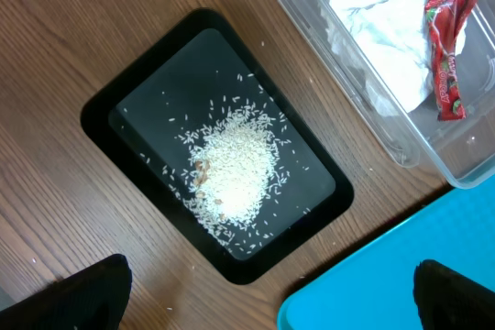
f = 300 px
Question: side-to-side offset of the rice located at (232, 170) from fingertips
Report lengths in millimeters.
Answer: left by 53 mm

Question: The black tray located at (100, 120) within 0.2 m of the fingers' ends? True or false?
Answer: false

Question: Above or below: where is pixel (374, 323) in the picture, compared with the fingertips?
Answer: below

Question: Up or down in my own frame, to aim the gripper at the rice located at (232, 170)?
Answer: down

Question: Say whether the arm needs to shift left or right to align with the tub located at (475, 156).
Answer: right

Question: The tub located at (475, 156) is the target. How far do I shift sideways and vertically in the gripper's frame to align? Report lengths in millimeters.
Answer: right by 264 mm; down by 87 mm

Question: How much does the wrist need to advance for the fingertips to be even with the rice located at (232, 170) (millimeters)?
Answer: 258 mm

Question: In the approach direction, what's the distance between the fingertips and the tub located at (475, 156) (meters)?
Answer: 0.286 m

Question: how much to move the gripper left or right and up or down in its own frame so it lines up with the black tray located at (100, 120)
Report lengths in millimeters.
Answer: left by 204 mm; down by 31 mm

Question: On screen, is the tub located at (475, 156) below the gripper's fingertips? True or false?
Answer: false

